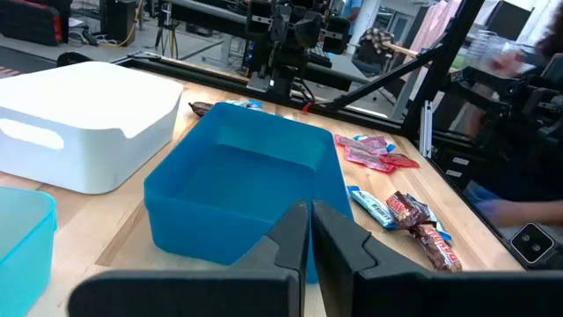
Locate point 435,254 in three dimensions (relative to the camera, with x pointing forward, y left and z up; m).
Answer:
(0.328, -0.175, -0.109)

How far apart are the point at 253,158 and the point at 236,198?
0.107m

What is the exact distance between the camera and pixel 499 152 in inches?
30.29

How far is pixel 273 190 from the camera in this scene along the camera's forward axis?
0.386 m

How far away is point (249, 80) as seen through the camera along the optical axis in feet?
2.472

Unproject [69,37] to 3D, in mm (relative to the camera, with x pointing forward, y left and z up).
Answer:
(3511, 2676, 1540)

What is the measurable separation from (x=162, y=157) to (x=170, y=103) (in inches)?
2.91

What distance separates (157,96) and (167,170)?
200mm

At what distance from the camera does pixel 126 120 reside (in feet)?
1.353

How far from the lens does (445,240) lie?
0.371 metres

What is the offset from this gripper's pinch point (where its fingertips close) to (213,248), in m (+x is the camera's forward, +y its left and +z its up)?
(0.139, 0.072, -0.057)

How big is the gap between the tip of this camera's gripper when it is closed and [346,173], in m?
0.393

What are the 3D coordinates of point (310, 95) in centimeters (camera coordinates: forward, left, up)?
(75.9, -7.2, 17.4)

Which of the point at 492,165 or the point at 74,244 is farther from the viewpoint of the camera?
the point at 492,165

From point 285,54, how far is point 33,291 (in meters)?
0.604

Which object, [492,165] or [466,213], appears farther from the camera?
[492,165]

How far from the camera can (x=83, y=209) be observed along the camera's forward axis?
275 millimetres

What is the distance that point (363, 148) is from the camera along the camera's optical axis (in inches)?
23.53

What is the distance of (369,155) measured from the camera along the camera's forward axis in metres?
0.571

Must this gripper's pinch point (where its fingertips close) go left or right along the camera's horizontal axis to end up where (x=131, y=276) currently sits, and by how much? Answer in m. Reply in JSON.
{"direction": "left", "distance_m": 0.029}

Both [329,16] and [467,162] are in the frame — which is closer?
[329,16]

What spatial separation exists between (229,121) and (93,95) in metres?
0.197

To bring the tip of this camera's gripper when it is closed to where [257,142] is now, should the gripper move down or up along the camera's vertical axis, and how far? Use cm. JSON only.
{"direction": "up", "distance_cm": 4.9}

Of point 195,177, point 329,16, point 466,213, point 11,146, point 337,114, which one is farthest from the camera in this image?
point 337,114

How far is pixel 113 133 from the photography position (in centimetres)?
26.8

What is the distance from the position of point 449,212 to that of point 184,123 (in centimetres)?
46.7

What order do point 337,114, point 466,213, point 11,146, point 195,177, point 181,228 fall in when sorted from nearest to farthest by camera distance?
point 181,228 < point 11,146 < point 195,177 < point 466,213 < point 337,114
